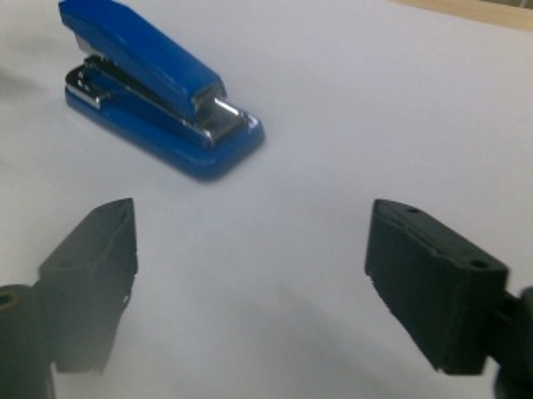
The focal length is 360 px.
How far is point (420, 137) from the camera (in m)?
0.19
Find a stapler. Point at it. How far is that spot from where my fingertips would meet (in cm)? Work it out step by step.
Where the fingertips would meet: at (247, 220), depth ≈ 11.2 cm
Stapler: at (142, 87), depth ≈ 19.5 cm
Forward = object depth - fingertip depth = 19.5 - 11.2 = 8.3 cm
Right of the fingertips ≈ -5.0 cm
Down from the fingertips ≈ -6.7 cm
Distance = √(forward² + right² + down²) = √(8.3² + (-5.0)² + (-6.7)²) = 11.8 cm
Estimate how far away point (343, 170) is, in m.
0.18
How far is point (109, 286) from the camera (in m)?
0.07
